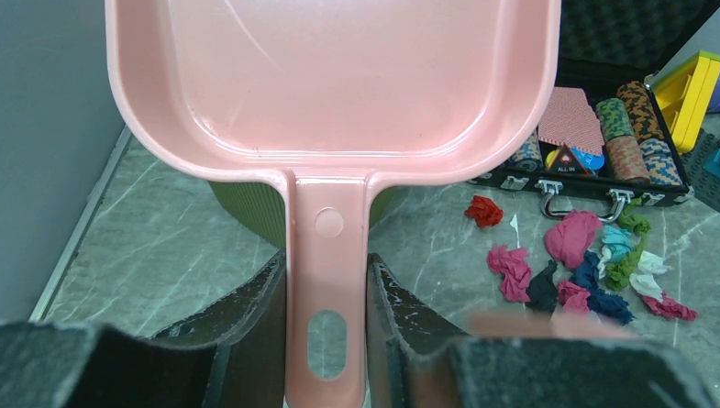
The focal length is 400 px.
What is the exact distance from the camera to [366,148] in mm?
148

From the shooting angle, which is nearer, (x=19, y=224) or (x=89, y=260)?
(x=19, y=224)

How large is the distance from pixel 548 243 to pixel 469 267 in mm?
105

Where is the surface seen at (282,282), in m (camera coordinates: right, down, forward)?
(-0.023, 0.023, 0.116)

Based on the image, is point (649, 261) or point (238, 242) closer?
point (238, 242)

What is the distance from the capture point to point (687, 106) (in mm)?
571

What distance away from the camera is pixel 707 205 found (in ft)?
1.848

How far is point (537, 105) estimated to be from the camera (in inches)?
4.78

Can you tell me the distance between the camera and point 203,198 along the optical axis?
47.4cm

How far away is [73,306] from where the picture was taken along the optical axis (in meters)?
0.395

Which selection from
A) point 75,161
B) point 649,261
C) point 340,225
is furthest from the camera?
point 649,261

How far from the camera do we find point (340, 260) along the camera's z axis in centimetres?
12.5

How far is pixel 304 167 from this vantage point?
131 mm

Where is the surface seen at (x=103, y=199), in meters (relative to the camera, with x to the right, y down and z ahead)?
(-0.306, -0.006, 0.459)

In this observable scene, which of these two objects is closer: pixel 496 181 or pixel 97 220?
pixel 97 220

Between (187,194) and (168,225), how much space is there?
4.4 centimetres

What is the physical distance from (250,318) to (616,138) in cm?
61.2

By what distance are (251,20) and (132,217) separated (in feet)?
1.292

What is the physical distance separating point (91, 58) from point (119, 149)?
0.110 m

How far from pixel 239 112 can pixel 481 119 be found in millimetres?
88

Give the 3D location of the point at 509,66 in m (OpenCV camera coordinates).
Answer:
(0.052, -0.047, 0.139)

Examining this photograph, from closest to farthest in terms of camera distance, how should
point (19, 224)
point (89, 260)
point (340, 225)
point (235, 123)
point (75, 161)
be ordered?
point (340, 225) → point (235, 123) → point (19, 224) → point (89, 260) → point (75, 161)

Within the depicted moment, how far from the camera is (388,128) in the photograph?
0.147 meters
